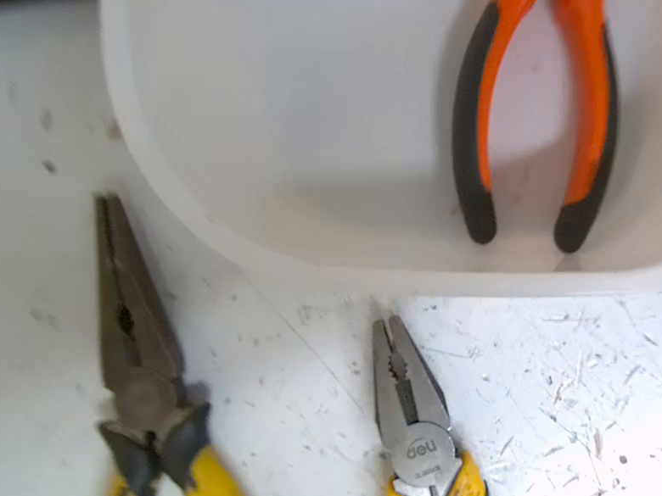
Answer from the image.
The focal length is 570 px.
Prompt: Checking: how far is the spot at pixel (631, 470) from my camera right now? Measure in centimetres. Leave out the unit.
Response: 19

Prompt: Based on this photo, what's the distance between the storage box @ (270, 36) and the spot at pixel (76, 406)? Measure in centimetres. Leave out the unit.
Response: 13

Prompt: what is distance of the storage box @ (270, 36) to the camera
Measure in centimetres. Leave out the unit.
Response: 21

